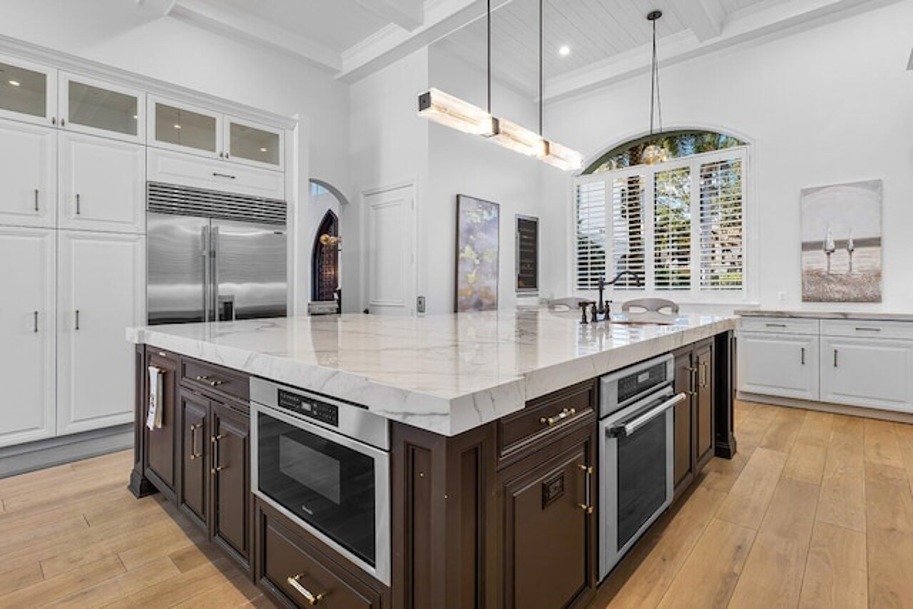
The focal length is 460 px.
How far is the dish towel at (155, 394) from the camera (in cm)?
214.1
